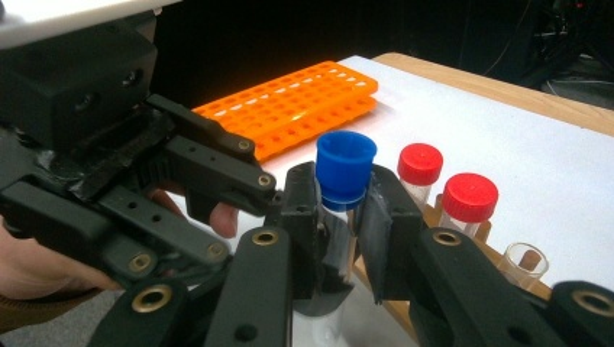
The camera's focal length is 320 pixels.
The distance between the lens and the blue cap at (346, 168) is 7.0cm.
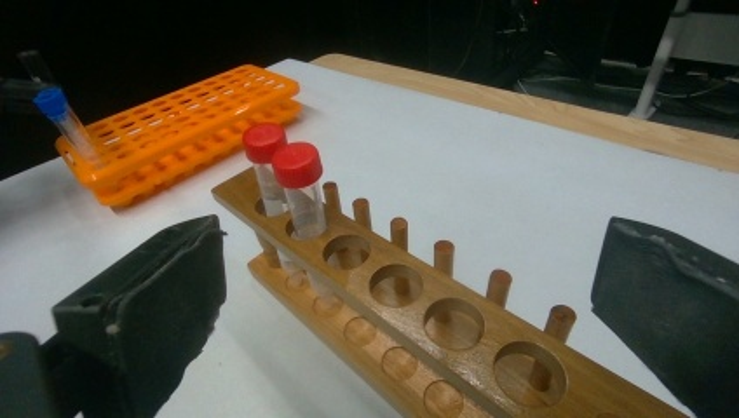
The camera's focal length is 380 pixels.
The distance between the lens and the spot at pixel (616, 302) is 8.0cm.
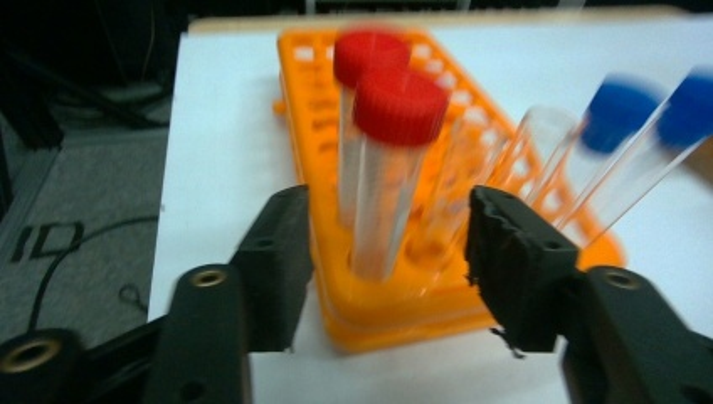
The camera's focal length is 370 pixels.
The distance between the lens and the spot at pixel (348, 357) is 15.9cm.
